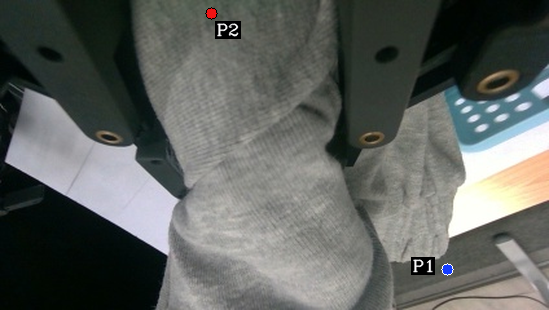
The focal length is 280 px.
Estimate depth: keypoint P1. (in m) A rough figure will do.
1.48
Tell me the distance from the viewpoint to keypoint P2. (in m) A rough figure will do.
0.06
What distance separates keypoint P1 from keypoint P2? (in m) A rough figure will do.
1.81
